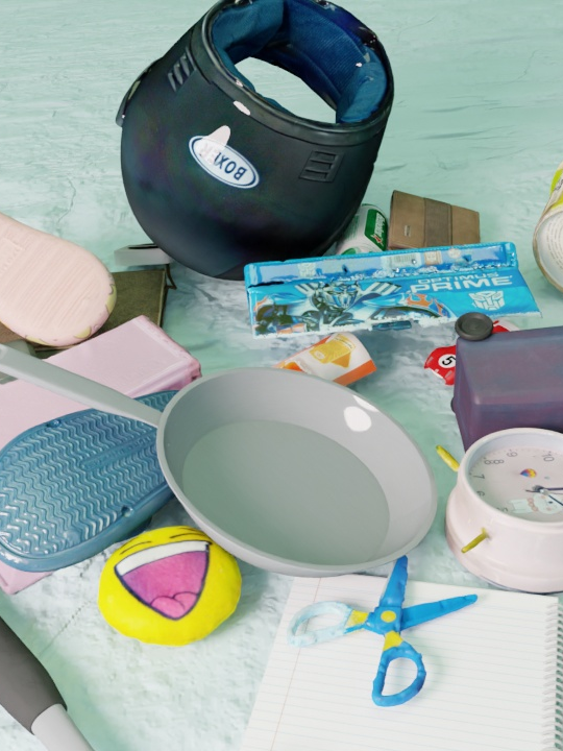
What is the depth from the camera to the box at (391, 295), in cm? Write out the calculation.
Edge pixels: (247, 303), (523, 276)
True size across the view ~ 24.6 cm
Size in the image = sqrt((523 - 247)**2 + (303 - 276)**2) = 277 px
Focal length ~ 960 px
Distance from the camera = focal length * true size / size in the image = 960 * 24.6 / 277 = 85.3 cm
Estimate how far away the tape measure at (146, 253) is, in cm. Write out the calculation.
Edge pixels: (115, 261), (171, 258)
True size across the view ~ 6.0 cm
Size in the image = sqrt((171 - 115)**2 + (261 - 258)**2) = 56 px
Distance from the camera = focal length * true size / size in the image = 960 * 6.0 / 56 = 102.9 cm
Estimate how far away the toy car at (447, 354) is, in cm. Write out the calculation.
Edge pixels: (436, 376), (502, 320)
True size across the view ~ 7.7 cm
Size in the image = sqrt((502 - 436)**2 + (376 - 320)**2) = 87 px
Distance from the camera = focal length * true size / size in the image = 960 * 7.7 / 87 = 85.0 cm
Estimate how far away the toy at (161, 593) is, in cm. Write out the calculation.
Edge pixels: (98, 586), (241, 585)
True size across the view ~ 9.4 cm
Size in the image = sqrt((241 - 98)**2 + (586 - 585)**2) = 143 px
Distance from the camera = focal length * true size / size in the image = 960 * 9.4 / 143 = 63.1 cm
